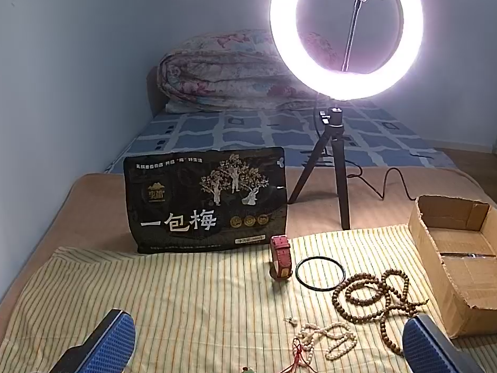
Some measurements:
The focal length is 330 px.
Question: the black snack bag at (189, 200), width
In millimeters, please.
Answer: Around 145 mm

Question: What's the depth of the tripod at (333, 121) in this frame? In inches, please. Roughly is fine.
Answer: Around 20 in

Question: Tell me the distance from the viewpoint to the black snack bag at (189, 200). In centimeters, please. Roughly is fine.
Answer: Around 46 cm

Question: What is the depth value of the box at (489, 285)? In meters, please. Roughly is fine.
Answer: Around 0.40 m

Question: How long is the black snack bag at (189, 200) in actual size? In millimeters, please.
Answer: Around 232 mm

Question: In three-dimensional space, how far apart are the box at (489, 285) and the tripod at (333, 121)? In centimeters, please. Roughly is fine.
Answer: Around 36 cm

